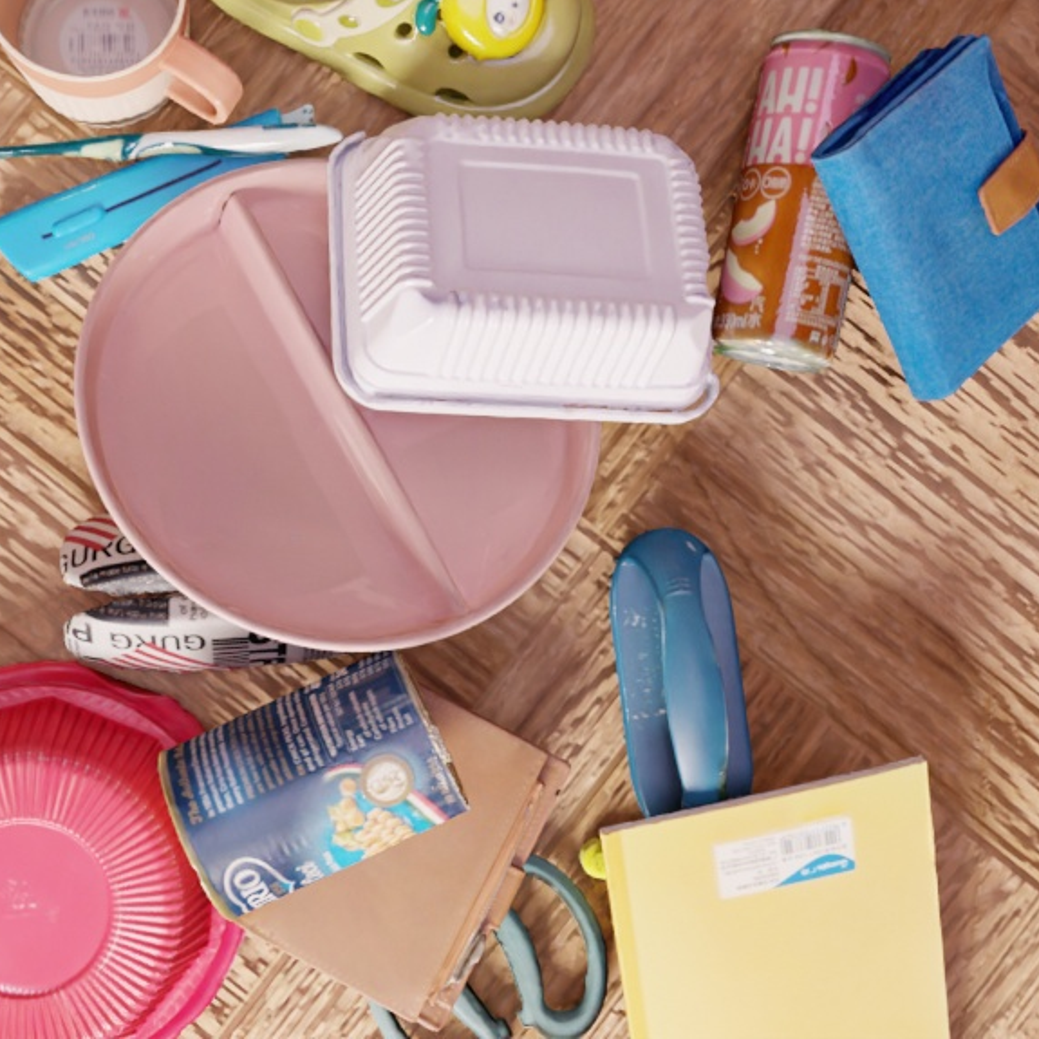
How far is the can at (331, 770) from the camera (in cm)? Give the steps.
Opposite edges: (180, 845), (436, 727)
Real size across the view ≈ 11.7 cm
Size in the image = √((436 − 180)² + (845 − 727)²) = 282 px
Focal length ≈ 1660 px
Depth = focal length × real size / size in the image = 1660 × 11.7 / 282 = 68.9 cm
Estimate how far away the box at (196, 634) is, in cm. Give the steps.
Opposite edges: (89, 518), (321, 659)
Real size across the view ≈ 12.1 cm
Size in the image = √((321 − 89)² + (659 − 518)²) = 271 px
Depth = focal length × real size / size in the image = 1660 × 12.1 / 271 = 74.1 cm
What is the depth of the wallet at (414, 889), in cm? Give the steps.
Opposite edges: (488, 721), (338, 982)
Real size across the view ≈ 13.2 cm
Size in the image = √((488 − 338)² + (982 − 721)²) = 301 px
Depth = focal length × real size / size in the image = 1660 × 13.2 / 301 = 72.8 cm
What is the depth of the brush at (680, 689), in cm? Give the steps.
Opposite edges: (660, 529), (697, 807)
Real size across the view ≈ 12.4 cm
Size in the image = √((697 − 660)² + (807 − 529)²) = 280 px
Depth = focal length × real size / size in the image = 1660 × 12.4 / 280 = 73.5 cm
